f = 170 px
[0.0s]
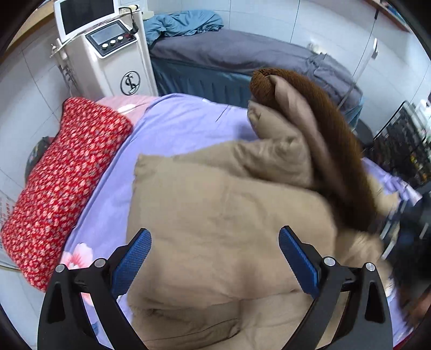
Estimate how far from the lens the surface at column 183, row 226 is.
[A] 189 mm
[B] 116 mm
A

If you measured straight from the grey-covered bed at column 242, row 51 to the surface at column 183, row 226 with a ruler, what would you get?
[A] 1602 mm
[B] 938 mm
B

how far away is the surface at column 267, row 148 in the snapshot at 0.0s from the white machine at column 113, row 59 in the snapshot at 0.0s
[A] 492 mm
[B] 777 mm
B

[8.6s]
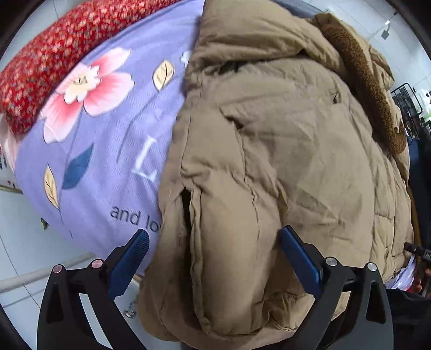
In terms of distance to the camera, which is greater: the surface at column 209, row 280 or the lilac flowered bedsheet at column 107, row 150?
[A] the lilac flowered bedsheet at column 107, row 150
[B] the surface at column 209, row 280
A

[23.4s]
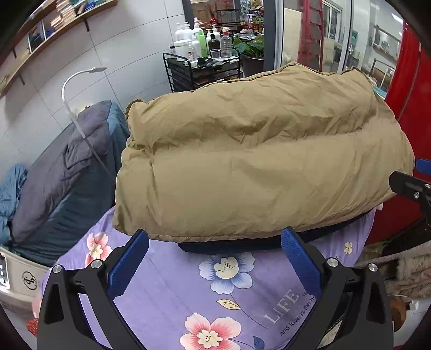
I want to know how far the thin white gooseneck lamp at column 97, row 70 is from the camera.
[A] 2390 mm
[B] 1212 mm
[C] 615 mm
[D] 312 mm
C

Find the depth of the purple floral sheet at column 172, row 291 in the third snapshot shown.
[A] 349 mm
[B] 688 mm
A

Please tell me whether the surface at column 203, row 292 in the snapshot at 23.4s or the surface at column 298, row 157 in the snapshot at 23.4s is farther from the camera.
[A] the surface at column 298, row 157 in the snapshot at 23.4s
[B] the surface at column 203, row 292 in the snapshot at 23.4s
B

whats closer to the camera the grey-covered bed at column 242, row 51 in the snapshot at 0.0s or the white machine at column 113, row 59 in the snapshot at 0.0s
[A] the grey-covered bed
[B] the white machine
B

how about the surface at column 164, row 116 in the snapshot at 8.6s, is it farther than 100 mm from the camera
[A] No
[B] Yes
B

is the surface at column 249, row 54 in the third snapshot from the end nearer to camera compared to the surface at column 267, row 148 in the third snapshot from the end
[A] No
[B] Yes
A

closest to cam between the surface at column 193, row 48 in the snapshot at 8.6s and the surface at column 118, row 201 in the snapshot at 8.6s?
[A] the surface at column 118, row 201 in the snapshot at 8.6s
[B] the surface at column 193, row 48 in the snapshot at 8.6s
A

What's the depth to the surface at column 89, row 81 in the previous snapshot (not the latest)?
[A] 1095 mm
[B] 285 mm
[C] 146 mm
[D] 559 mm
C

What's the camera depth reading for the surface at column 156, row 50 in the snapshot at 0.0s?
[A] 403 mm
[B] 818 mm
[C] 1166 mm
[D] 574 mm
B

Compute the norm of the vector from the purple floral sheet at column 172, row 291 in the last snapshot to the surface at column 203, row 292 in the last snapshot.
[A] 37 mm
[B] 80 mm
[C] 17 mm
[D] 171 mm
B

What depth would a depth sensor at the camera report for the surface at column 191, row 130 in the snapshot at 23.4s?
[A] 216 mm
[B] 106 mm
A

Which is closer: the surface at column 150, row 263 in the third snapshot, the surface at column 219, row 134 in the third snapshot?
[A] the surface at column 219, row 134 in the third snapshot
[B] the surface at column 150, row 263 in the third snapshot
A

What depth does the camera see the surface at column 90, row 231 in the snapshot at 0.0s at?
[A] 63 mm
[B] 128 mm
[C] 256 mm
C

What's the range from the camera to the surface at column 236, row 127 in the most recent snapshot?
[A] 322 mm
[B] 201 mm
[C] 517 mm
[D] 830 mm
B

